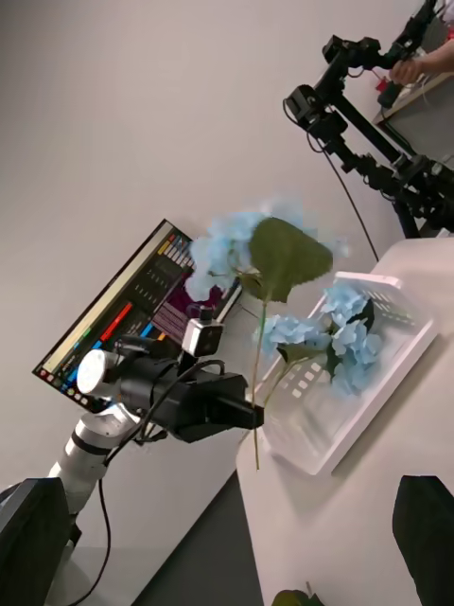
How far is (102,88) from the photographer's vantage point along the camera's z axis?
2.135 metres

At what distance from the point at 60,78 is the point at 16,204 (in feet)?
2.517

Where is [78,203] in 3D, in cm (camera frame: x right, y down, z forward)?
(-86.5, -60.7, 222.2)

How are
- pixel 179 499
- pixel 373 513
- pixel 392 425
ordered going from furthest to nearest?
pixel 179 499
pixel 392 425
pixel 373 513

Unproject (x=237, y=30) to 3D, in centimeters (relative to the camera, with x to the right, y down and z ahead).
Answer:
(9.0, -157.8, 212.2)

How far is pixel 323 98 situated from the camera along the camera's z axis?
0.864 m

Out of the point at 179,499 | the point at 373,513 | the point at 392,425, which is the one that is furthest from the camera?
the point at 179,499

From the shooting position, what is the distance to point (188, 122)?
7.222 ft

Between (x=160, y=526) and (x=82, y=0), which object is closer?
(x=82, y=0)

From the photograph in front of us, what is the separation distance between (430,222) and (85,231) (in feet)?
6.205

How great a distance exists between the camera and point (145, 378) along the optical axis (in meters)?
0.482

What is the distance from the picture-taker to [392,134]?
2272 mm

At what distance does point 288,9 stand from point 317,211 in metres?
1.154

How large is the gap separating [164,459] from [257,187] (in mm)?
1931

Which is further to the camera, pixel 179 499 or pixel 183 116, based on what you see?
pixel 179 499

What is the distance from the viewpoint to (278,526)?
2.225ft

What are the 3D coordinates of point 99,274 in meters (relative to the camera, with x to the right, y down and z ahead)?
(-0.757, -0.187, 2.297)

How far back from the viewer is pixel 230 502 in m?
2.600

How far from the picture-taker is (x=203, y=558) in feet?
7.951

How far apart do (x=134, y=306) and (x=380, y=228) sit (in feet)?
5.275

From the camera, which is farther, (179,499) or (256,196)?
(179,499)

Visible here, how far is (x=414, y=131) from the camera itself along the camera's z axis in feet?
7.274

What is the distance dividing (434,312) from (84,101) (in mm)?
2254
